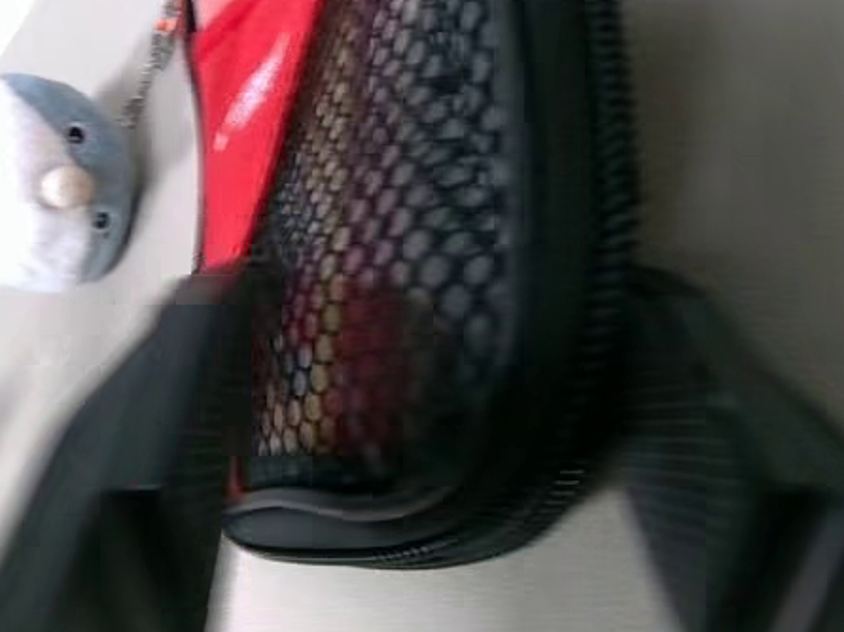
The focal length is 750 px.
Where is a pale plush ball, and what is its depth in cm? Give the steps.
Pixel: (21, 167)
Opposite edges: (2, 282), (43, 80)
Apparent size = sqrt((43 - 2)**2 + (282 - 80)**2) = 206 px
True size ~ 7.2 cm
Distance from the camera = focal length * true size / apparent size = 750 * 7.2 / 206 = 26.2 cm
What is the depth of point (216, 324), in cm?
8.3
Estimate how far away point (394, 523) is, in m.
0.09
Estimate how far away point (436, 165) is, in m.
0.09
